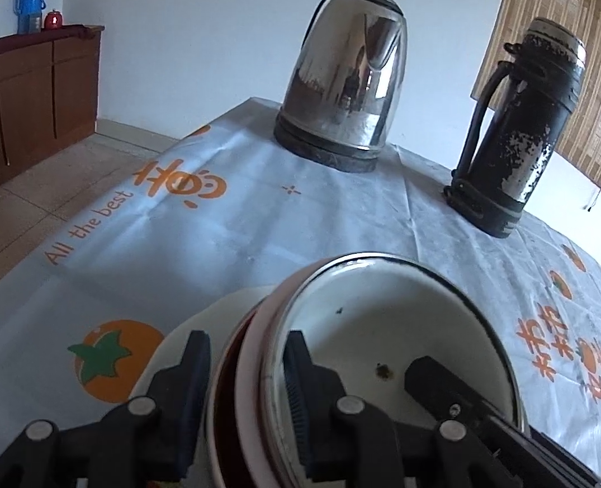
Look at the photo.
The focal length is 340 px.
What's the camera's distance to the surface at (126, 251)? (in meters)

0.219 m.

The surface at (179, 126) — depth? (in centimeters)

190.7 cm.

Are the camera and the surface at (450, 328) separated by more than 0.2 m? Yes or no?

No.

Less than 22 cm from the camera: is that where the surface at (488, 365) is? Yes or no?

Yes.

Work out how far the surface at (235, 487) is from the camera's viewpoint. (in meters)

0.064 m.

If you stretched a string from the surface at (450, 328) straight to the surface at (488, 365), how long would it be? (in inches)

1.0 in.

